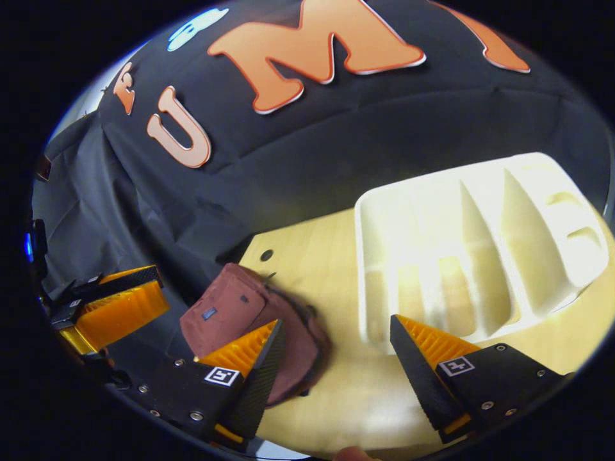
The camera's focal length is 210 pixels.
Which is more close to camera, the spot at pixel 391,247 or the spot at pixel 341,212? The spot at pixel 391,247
What's the z-distance of the spot at pixel 350,163 from the camera? ~454 millimetres
How much depth separates the spot at pixel 417,118 from the spot at pixel 312,277? ~185 millimetres
how far is it the maroon schoolbag at pixel 230,314 to the spot at pixel 391,247 ~390 millimetres
does the spot at pixel 362,88 sit closer to the lens than the maroon schoolbag at pixel 230,314 does
True or false? True
